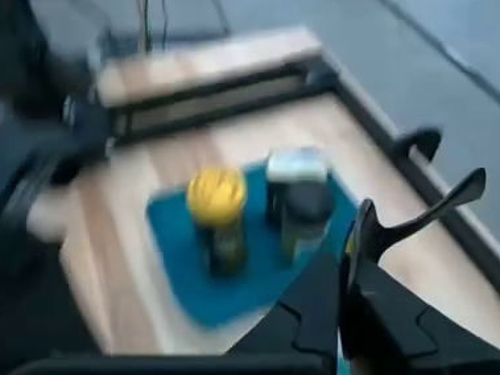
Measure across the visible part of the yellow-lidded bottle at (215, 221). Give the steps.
Physical size: about 4.0 cm
Endpoints: (194, 221), (242, 221)
Size in pixels = 242 - 194 = 48 px
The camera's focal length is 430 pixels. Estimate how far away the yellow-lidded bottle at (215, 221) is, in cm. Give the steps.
Distance = focal length * physical size / size in pixels = 430 * 4.0 / 48 = 35.8 cm
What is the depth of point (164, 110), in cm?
56.0
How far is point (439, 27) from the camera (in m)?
2.495
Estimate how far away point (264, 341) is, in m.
0.063
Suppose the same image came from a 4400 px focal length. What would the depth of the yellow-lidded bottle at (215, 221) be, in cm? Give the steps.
Distance = focal length * physical size / size in pixels = 4400 * 4.0 / 48 = 366.7 cm
